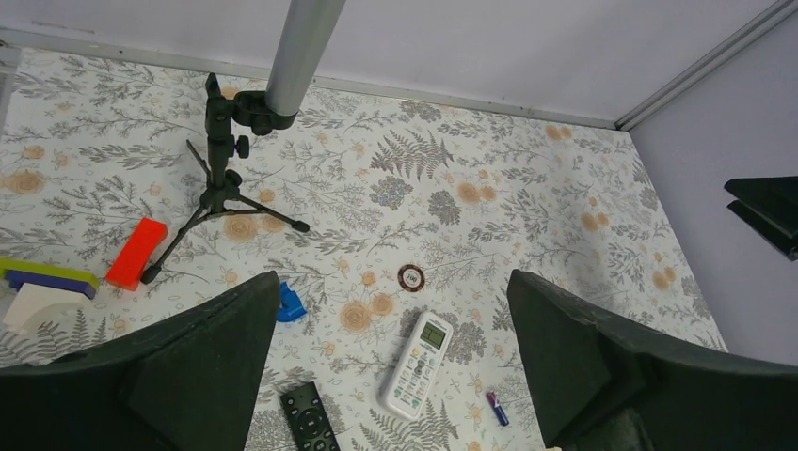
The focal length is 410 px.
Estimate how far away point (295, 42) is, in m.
0.290
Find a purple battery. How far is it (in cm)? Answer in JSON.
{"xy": [491, 394], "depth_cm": 53.4}
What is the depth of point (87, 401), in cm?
5.8
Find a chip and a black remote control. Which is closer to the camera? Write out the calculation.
Chip: pixel (411, 276), depth ≈ 56.4 cm
Black remote control: pixel (311, 427), depth ≈ 42.8 cm
Compare the depths: 42.8 < 56.4
Answer: black remote control
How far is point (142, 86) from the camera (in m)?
0.529
